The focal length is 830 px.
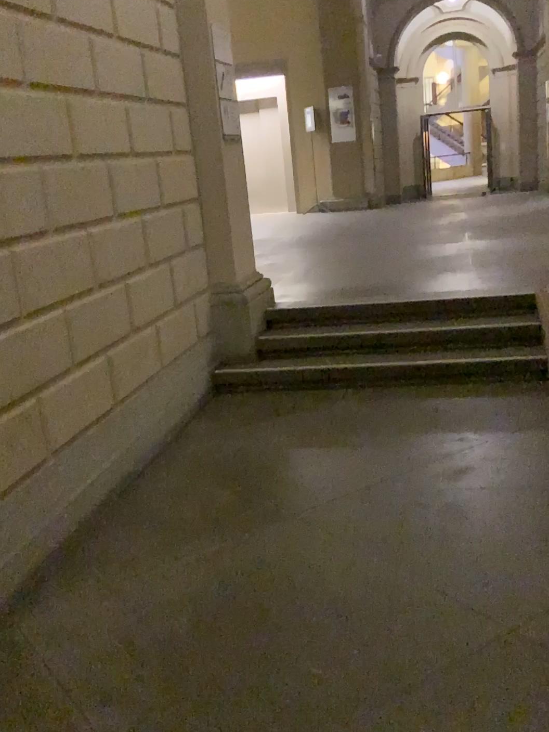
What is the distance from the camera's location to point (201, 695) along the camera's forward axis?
2262 mm

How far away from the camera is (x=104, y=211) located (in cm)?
379

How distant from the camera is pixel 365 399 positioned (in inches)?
189

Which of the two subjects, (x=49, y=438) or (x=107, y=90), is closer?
(x=49, y=438)

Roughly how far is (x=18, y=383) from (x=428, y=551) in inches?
62.3

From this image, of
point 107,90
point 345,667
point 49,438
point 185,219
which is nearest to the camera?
point 345,667

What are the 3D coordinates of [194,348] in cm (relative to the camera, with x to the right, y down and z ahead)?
(-48, -11, 498)

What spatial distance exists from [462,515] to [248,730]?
1393mm

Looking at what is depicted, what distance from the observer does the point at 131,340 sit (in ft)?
13.3

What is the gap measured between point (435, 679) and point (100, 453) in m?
1.91

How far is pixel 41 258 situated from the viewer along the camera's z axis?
3185 mm

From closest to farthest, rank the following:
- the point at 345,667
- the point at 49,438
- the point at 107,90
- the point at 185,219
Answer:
the point at 345,667
the point at 49,438
the point at 107,90
the point at 185,219

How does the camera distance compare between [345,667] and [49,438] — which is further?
[49,438]

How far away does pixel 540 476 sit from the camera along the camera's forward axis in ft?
11.4

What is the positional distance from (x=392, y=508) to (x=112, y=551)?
3.67ft

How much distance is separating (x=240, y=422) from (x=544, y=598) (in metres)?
2.33

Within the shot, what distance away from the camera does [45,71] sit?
10.8ft

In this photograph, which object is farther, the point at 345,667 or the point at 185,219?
the point at 185,219

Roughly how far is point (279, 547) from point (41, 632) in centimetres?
89

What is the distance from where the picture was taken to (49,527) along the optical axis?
315 centimetres

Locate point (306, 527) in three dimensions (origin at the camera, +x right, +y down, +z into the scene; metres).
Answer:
(0.13, 0.63, 3.24)

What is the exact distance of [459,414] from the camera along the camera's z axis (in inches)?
172

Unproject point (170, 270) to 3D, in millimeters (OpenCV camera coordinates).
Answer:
(-583, -537, 4658)
